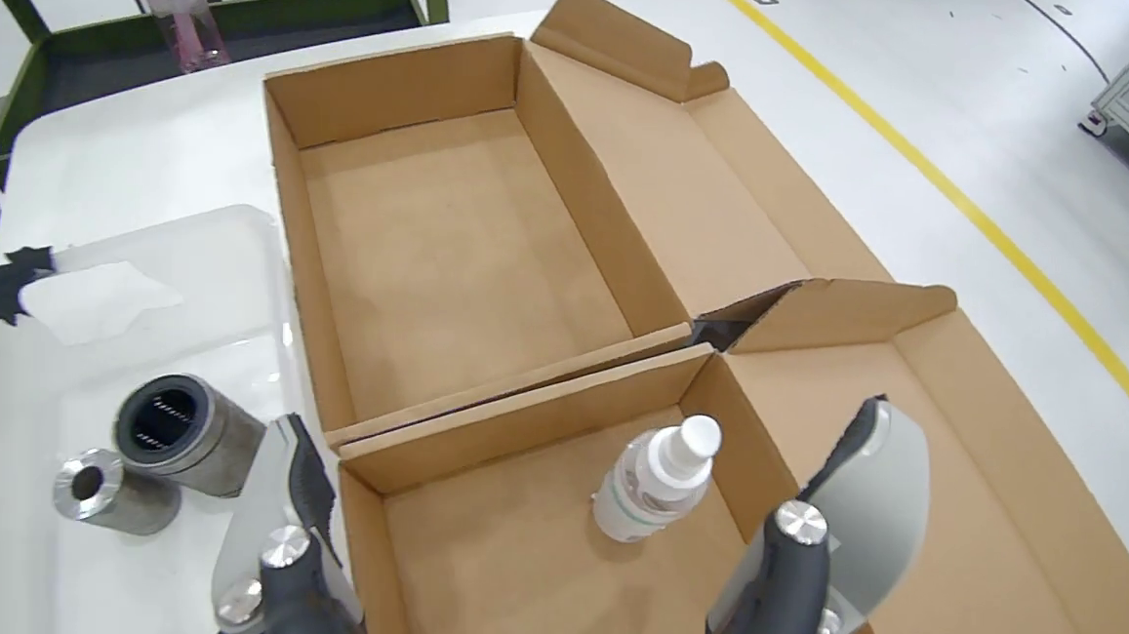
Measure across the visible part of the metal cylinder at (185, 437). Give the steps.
Real size ≈ 5.3 cm
Edge pixels: (170, 481), (206, 381)
Apparent size = √((206 - 170)² + (481 - 381)²) = 106 px
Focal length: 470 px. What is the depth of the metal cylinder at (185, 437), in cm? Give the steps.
Depth = focal length × real size / apparent size = 470 × 5.3 / 106 = 23.5 cm
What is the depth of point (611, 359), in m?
0.26
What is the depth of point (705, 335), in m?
0.28
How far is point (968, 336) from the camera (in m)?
0.36
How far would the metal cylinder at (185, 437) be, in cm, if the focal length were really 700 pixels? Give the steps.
Depth = focal length × real size / apparent size = 700 × 5.3 / 106 = 35.0 cm
